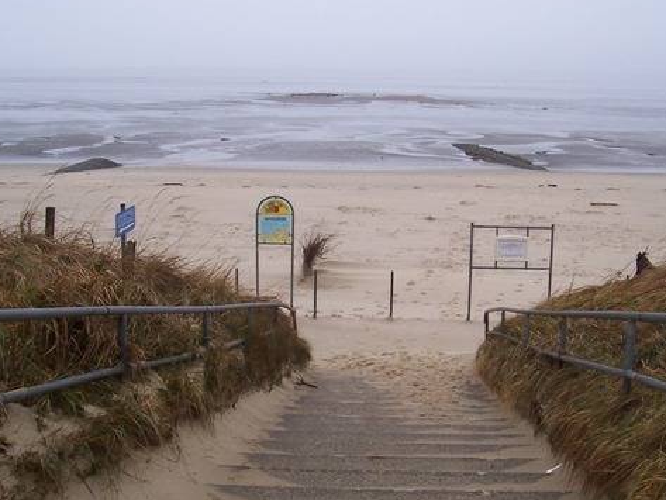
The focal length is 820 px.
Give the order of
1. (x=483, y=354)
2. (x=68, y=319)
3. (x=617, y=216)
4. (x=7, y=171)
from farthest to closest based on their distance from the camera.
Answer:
(x=7, y=171) → (x=617, y=216) → (x=483, y=354) → (x=68, y=319)

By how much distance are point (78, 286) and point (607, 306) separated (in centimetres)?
505

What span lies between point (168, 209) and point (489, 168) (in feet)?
64.7

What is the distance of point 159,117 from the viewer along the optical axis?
7484 centimetres

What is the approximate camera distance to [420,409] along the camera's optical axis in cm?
803

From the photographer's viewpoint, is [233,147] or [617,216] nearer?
[617,216]

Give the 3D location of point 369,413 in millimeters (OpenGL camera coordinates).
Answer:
(329, -1460, -7398)

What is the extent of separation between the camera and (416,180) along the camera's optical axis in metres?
34.4

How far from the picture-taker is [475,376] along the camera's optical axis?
9918mm

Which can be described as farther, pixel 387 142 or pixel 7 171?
pixel 387 142

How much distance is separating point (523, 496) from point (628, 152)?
50620 millimetres

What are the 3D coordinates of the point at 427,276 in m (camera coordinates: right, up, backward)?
(2.09, -0.59, -18.19)

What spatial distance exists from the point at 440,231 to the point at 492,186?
10.7 meters

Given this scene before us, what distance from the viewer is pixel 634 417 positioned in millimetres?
4404

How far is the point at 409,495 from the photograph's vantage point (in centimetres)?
446

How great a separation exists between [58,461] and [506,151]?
4957 cm

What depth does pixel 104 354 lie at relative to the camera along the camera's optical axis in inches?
183

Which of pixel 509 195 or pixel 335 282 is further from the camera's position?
pixel 509 195

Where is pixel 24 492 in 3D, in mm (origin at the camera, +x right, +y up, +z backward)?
(-1272, -999, -3471)

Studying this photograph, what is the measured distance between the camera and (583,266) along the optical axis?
18999 millimetres

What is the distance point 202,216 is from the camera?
24723 millimetres

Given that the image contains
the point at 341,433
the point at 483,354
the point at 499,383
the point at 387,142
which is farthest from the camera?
the point at 387,142

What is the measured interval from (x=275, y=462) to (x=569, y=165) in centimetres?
4154
